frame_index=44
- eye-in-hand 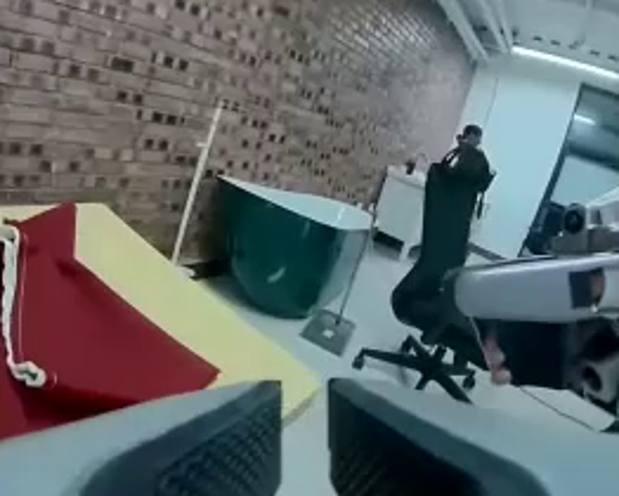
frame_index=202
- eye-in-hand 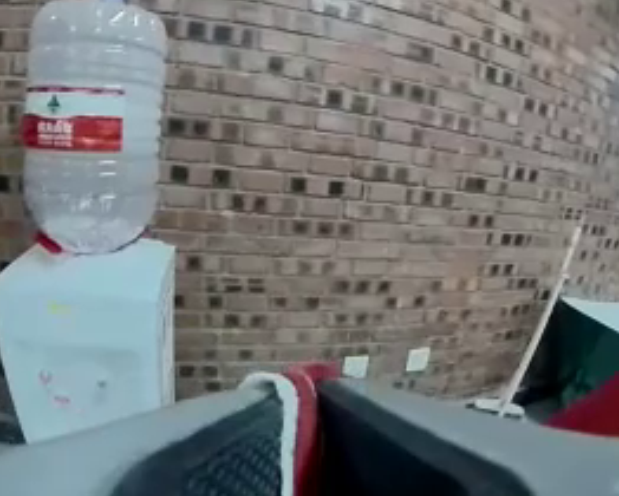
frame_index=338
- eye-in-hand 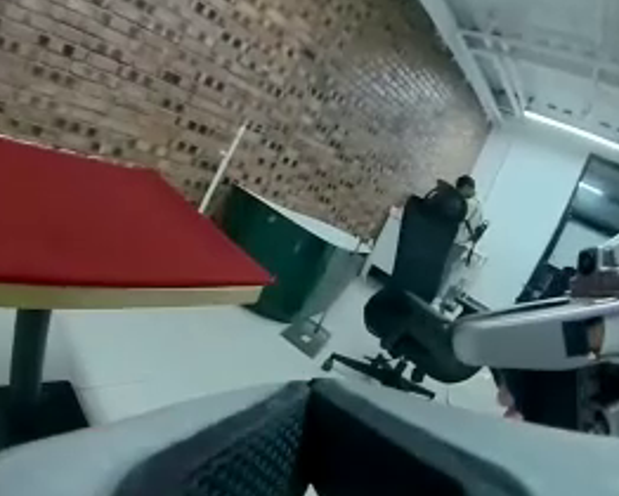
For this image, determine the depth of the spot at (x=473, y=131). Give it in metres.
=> 4.30
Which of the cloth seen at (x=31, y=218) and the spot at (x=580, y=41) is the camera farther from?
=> spot at (x=580, y=41)
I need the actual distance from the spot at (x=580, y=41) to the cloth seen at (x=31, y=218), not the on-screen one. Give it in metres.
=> 3.89
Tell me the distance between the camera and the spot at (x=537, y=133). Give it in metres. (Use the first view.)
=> 3.95
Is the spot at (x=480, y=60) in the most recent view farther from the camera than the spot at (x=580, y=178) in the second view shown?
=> Yes
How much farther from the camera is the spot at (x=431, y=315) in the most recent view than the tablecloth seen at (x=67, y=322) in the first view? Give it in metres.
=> 1.12
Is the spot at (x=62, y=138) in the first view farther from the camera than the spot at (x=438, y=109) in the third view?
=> No
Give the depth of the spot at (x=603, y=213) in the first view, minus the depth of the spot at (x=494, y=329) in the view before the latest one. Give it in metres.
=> -1.16
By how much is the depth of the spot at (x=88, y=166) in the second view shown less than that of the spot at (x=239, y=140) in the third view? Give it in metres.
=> 1.48
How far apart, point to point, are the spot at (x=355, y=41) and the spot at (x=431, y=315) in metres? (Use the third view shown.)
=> 1.87
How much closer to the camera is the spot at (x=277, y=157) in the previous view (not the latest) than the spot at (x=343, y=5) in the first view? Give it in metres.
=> 1.01
